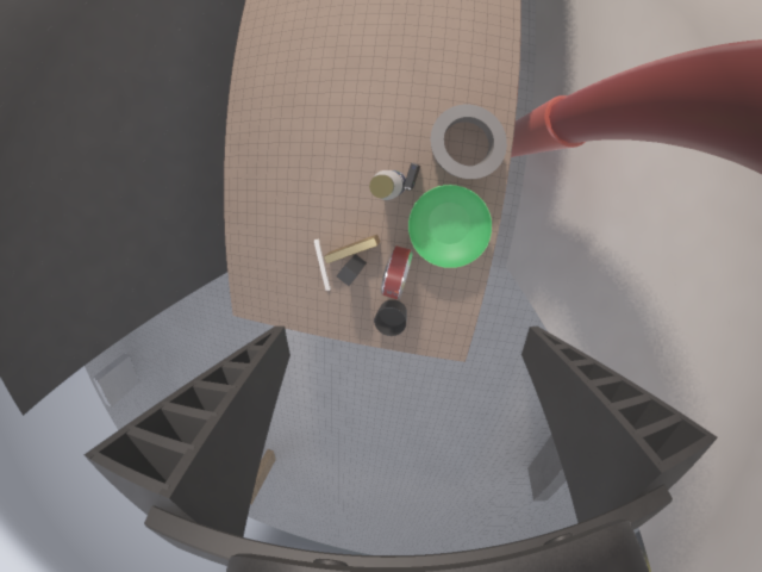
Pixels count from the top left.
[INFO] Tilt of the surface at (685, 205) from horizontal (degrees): 90
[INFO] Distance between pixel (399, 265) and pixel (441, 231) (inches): 4.1
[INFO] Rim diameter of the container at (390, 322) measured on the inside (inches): 2.3
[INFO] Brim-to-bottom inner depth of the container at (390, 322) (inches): 1.3
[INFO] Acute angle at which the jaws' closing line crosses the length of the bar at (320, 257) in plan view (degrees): 80
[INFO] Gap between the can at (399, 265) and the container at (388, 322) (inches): 0.9
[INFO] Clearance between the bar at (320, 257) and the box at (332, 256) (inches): 0.6
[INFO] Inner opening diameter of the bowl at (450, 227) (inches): 5.2
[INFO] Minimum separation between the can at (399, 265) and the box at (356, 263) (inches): 1.6
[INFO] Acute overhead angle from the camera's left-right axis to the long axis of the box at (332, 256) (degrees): 22
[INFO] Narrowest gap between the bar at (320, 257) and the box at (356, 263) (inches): 1.8
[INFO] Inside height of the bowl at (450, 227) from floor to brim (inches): 1.4
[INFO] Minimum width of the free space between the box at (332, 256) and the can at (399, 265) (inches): 1.0
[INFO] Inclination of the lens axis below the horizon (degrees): 66
